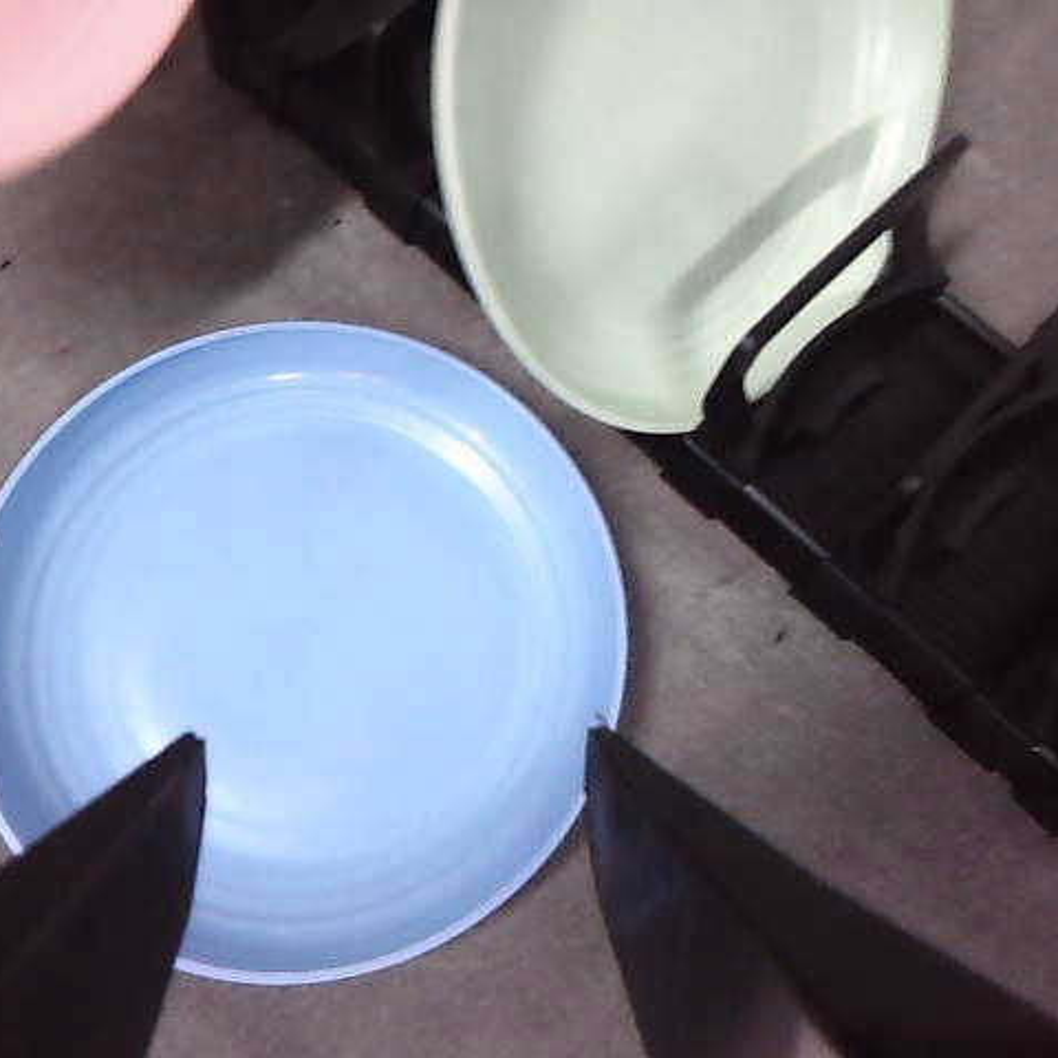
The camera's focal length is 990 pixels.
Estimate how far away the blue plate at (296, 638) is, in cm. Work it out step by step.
Actual span ≈ 19.8 cm
Edges: (25, 457), (565, 835)
Apparent span = √((565 − 25)² + (835 − 457)²) = 659 px
Depth = focal length × actual span ÷ apparent span = 990 × 19.8 ÷ 659 = 29.7 cm
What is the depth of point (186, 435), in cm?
33.3
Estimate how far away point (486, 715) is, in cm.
30.8
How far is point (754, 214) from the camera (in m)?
0.339
